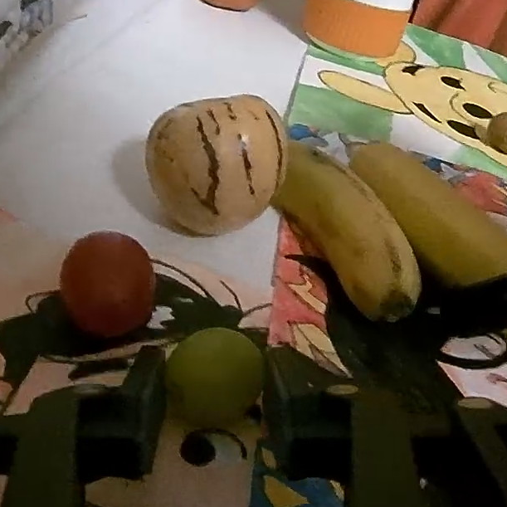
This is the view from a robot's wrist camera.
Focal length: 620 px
Input: With respect to the small green fruit at [214, 368], is the red tomato at [108, 279] on the right or the left as seen in the photo?
Output: Left.
Input: Considering the gripper fingers open to 60mm, is the red tomato at [108, 279] narrow enough to fit between them?
Output: Yes.
Input: Should the red tomato at [108, 279] go down or up in the frame in order to reach the small green fruit at [214, 368]?
Output: Down.
